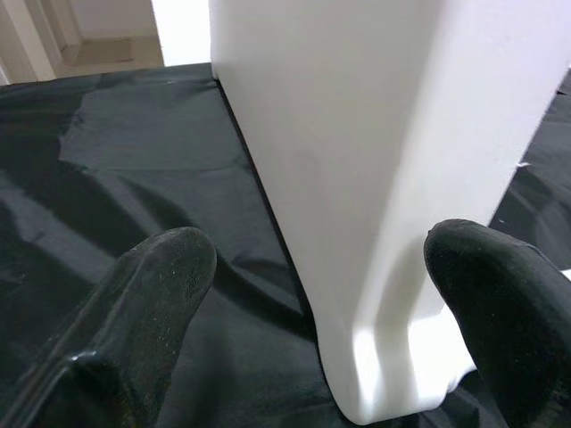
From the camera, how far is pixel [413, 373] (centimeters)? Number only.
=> 14.6
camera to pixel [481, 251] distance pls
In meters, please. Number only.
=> 0.078
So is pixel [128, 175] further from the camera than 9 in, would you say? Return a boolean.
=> true
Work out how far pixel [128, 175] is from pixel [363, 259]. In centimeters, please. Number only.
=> 26.3
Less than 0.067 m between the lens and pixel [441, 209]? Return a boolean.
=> false
